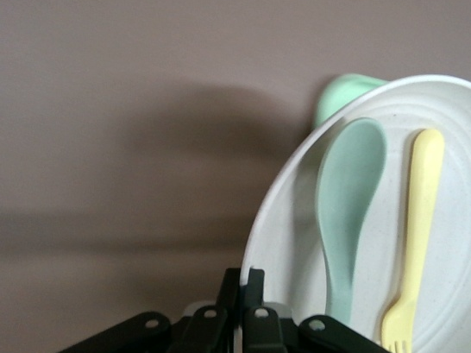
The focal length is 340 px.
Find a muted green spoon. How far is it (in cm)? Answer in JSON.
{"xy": [353, 162], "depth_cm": 16.6}
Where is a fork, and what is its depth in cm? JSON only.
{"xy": [397, 326], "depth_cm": 21.2}
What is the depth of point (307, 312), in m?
0.19
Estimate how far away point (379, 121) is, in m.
0.17
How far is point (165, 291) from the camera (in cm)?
26.9
